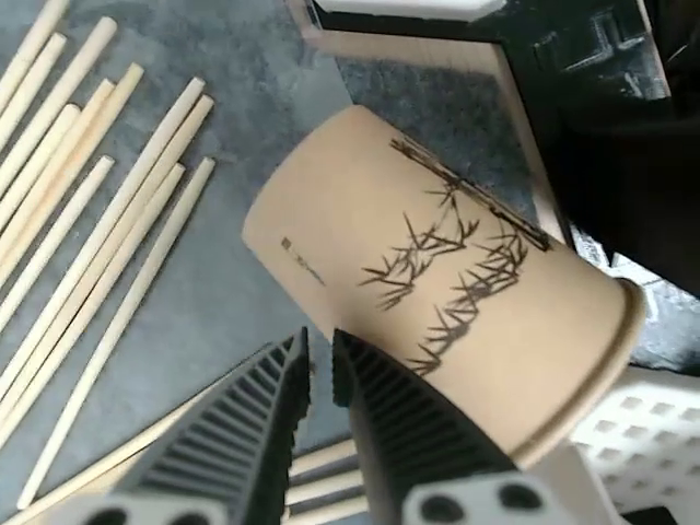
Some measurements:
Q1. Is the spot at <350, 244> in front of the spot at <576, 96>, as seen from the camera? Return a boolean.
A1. True

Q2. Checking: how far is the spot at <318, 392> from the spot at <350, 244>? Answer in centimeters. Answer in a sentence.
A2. A straight line from the spot at <318, 392> to the spot at <350, 244> would be 9.3 cm long.

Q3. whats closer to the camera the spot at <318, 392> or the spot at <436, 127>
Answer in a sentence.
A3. Of the spot at <318, 392> and the spot at <436, 127>, the one in front from the camera's view is the spot at <436, 127>.

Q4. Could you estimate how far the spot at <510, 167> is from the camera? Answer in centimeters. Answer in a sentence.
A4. The estimated depth of the spot at <510, 167> from the camera is 16.2 cm.

